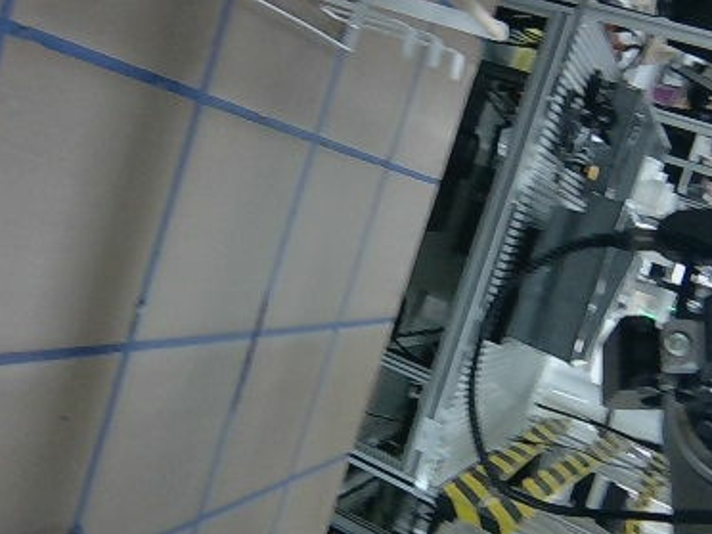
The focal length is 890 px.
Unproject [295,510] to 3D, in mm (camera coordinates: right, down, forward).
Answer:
(-93, 376, 1373)

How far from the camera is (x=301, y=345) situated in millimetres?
1181

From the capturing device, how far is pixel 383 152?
3.932 ft

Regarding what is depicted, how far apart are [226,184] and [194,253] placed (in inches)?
2.97

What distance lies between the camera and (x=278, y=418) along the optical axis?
1200 millimetres

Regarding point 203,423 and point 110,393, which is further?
point 203,423

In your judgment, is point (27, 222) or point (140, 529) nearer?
point (27, 222)

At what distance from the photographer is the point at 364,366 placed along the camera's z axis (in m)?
1.44

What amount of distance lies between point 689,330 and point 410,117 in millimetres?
919

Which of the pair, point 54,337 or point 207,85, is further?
point 207,85

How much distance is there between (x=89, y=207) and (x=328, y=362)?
63.0 centimetres

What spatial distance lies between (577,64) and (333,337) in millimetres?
1108

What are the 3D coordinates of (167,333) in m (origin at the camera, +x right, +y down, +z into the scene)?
(-0.186, 0.066, 0.878)

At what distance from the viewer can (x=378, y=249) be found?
4.295ft

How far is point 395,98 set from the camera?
1.17 meters

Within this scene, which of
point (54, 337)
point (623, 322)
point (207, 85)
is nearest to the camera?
point (623, 322)

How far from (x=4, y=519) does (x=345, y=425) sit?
0.75 meters

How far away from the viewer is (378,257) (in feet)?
4.32

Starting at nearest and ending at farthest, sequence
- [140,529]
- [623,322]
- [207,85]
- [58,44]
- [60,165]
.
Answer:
[623,322], [58,44], [60,165], [207,85], [140,529]

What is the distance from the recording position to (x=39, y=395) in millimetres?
739

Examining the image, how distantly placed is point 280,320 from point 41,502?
0.38 meters

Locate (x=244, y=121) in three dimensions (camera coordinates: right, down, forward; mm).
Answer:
(-110, -143, 868)

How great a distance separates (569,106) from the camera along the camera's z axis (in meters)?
2.10
